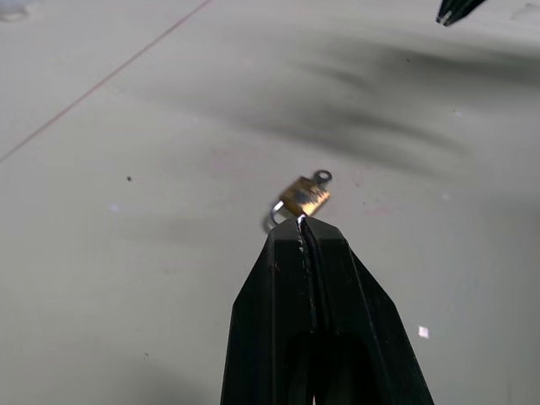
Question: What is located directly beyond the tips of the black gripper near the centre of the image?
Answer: A small padlock

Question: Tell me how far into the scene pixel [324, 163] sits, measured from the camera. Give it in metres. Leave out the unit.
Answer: 0.235

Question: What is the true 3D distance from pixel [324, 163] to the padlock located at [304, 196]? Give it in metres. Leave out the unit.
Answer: 0.039

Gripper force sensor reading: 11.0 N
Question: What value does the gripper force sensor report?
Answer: 11.0 N

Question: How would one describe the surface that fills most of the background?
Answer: A pale, whitish-grey flat surface

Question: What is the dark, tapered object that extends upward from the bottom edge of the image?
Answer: The gripper's fingers

